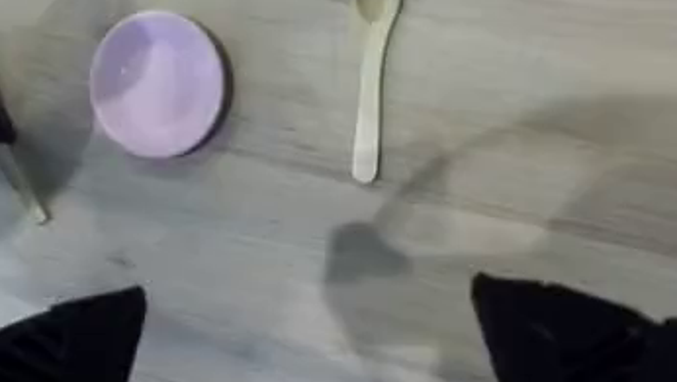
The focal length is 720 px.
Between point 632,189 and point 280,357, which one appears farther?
point 280,357

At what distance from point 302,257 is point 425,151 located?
0.087m

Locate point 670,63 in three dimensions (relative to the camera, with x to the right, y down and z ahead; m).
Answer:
(0.155, -0.059, 0.348)

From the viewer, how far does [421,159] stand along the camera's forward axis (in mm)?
373

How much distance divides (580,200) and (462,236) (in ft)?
0.194

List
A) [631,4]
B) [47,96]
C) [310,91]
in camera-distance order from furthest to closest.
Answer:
[47,96] → [310,91] → [631,4]

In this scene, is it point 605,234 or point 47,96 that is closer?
point 605,234

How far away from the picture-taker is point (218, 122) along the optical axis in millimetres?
394

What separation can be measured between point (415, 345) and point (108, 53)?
0.760 ft

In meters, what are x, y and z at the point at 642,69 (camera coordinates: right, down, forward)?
(0.143, -0.057, 0.350)

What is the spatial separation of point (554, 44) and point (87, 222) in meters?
0.274

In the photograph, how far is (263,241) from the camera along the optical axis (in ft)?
1.291

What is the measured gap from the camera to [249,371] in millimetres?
400

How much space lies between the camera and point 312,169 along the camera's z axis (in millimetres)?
385

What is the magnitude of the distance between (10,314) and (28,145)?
4.15 inches

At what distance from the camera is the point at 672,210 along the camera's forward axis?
0.351 meters

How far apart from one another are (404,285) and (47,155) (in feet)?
0.728

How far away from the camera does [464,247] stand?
0.372 metres

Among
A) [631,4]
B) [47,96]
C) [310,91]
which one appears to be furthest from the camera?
[47,96]

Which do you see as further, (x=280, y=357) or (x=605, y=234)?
(x=280, y=357)

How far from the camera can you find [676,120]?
1.143ft

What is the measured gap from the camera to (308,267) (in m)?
0.389

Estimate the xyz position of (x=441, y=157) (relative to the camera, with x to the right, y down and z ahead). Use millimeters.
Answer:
(52, -17, 371)
